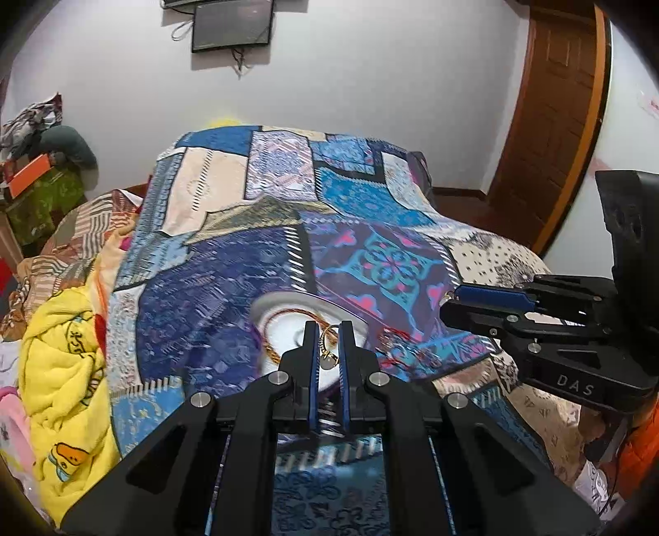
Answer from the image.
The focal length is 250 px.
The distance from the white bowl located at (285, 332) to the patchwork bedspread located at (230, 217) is 0.29m.
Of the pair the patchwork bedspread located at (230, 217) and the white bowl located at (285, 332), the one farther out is the patchwork bedspread.
